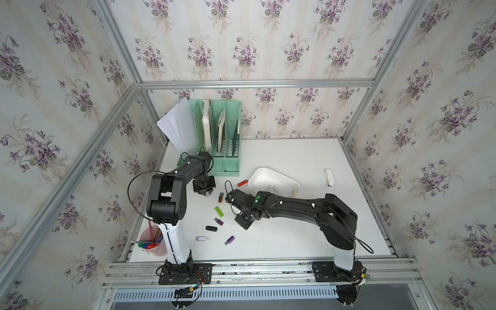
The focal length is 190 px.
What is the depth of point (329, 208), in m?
0.531
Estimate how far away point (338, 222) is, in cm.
47.1
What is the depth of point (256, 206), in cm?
60.8
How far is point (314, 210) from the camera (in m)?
0.498
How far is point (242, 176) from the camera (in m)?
1.057
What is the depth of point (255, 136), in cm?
127.0
